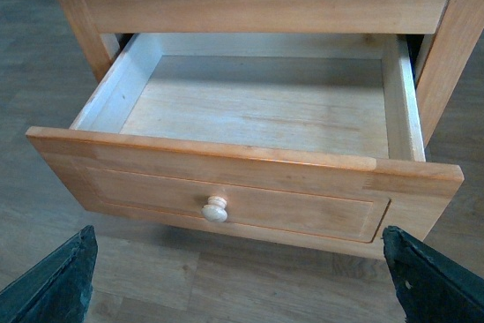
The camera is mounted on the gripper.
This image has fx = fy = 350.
I'm aiming for the drawer at (295, 127): left or right from here? -> right
Moving forward 56 cm along where it's aimed, does the hand stay short of the drawer at (295, 127)? Yes or no? -> No
